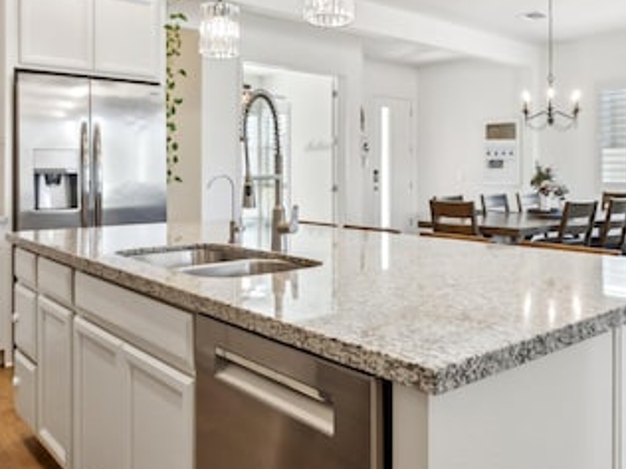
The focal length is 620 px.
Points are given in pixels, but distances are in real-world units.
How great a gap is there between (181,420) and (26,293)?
4.38ft

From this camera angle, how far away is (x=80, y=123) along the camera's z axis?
3817 millimetres

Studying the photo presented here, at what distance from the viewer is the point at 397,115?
28.0 ft

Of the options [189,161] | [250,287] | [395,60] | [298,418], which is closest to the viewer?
[298,418]

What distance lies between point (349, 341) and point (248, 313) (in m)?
0.28

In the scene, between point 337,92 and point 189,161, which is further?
point 337,92

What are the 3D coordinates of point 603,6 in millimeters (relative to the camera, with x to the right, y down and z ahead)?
(2853, -2235, 5704)

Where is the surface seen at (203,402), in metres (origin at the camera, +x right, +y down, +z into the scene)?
(-0.23, 0.35, 1.39)

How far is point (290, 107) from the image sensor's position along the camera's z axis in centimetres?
708

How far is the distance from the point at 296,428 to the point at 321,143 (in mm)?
5569

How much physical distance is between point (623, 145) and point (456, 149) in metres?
2.29

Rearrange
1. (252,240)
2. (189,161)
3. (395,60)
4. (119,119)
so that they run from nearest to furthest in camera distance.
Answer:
(252,240)
(119,119)
(189,161)
(395,60)

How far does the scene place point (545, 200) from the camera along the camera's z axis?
5.43m

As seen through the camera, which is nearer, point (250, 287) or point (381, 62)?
point (250, 287)

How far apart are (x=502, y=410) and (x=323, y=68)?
539 centimetres

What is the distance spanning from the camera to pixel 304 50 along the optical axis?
588 centimetres

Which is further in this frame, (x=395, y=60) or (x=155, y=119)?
(x=395, y=60)

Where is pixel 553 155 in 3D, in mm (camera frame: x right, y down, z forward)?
(2992, -984, 7426)

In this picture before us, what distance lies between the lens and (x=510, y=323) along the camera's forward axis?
1.07 m

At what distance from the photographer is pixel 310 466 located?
3.57ft

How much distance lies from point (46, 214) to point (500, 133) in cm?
584

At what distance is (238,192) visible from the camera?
5625 millimetres

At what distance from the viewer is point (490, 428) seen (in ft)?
3.26
